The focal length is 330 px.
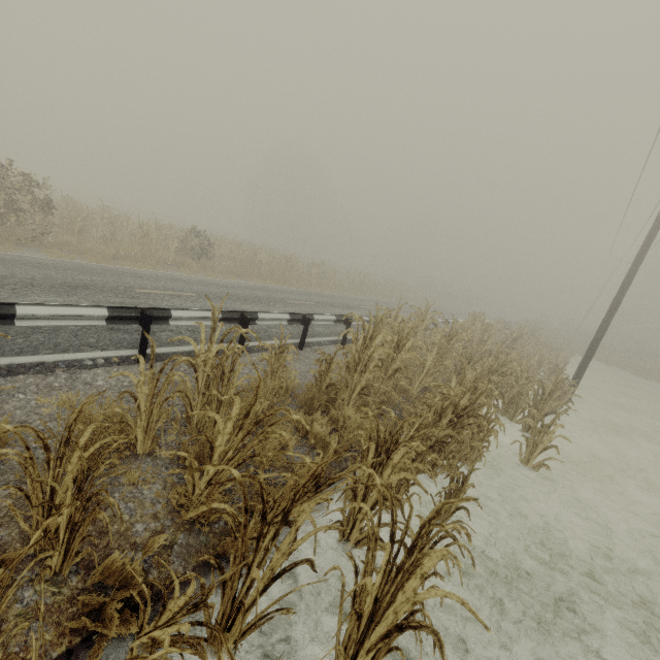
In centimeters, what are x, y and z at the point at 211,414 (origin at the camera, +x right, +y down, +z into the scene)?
(-95, 68, 265)

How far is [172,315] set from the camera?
19.2ft

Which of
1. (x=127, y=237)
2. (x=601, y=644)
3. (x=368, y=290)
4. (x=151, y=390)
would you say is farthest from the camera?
(x=368, y=290)

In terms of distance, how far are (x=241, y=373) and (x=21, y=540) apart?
13.1ft

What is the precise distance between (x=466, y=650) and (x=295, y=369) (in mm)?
5179

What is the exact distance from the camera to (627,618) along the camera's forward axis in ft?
13.5

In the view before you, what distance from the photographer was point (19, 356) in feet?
14.8

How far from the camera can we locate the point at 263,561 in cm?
220

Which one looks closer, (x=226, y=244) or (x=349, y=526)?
(x=349, y=526)

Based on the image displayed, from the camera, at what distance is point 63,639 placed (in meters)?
2.15

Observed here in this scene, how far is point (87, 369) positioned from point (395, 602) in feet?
16.5

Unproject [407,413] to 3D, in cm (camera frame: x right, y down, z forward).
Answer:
(156, 166, 661)

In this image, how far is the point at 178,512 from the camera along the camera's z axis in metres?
3.14

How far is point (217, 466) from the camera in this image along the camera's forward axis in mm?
2004

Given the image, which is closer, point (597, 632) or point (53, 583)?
point (53, 583)

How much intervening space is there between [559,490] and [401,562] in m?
6.37

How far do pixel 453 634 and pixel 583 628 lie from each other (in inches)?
70.9

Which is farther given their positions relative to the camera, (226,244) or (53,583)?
(226,244)

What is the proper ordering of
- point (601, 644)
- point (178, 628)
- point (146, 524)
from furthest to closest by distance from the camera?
1. point (601, 644)
2. point (146, 524)
3. point (178, 628)

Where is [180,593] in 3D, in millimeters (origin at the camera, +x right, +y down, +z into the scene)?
(-1215, 2149, 2691)

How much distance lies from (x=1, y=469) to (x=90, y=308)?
8.24 feet

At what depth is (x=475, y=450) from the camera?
584cm

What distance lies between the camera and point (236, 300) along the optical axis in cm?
1105
